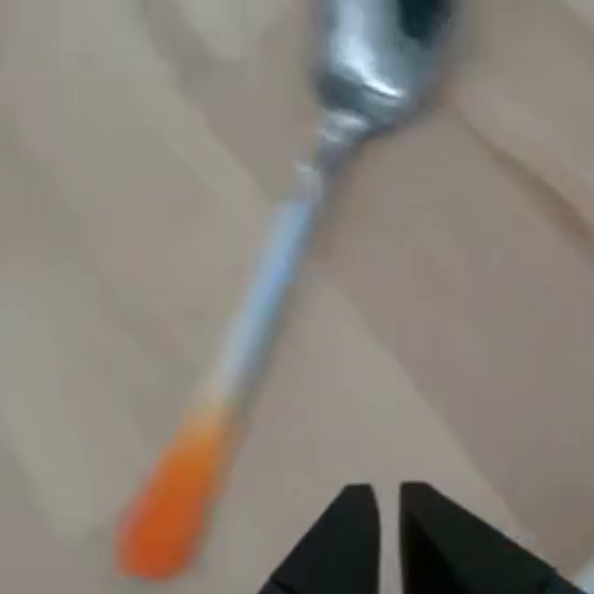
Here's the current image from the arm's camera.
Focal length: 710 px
**Please report the distance between the lens and the orange handle seen at (160, 533). (in inches) Roughly is fine.**
6 inches

**Give me the range from the camera to the spoon seen at (382, 34). (in inches) Roughly is fine.**
6 inches

